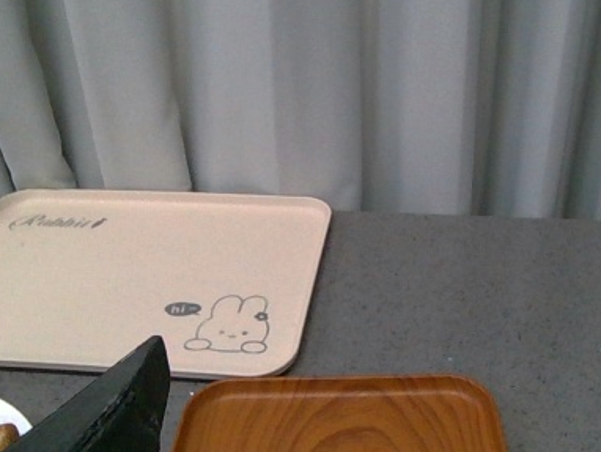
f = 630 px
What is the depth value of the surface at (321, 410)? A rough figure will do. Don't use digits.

Four hundred fifty-three millimetres

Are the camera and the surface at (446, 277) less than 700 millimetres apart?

Yes

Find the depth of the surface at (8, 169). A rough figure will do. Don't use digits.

Seven hundred forty millimetres

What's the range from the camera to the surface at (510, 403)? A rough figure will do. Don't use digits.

Four hundred forty-five millimetres

